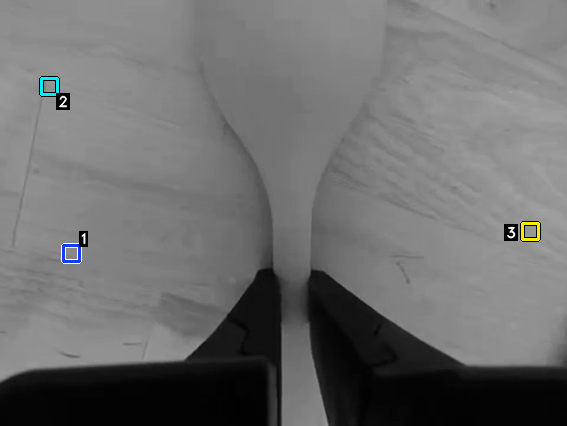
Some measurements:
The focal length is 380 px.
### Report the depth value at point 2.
0.097 meters.

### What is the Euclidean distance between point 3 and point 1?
0.133 meters.

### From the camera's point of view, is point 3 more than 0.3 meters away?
No.

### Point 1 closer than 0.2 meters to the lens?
Yes.

